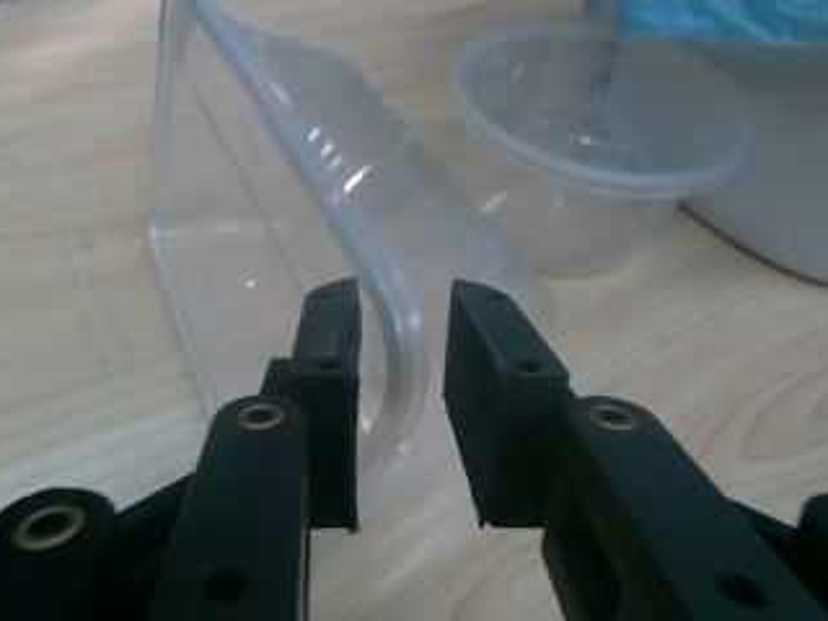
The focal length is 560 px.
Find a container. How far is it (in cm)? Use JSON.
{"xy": [609, 125], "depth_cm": 31.2}
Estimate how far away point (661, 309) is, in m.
0.245
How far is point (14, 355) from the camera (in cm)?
21.8
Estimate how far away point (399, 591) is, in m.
0.171
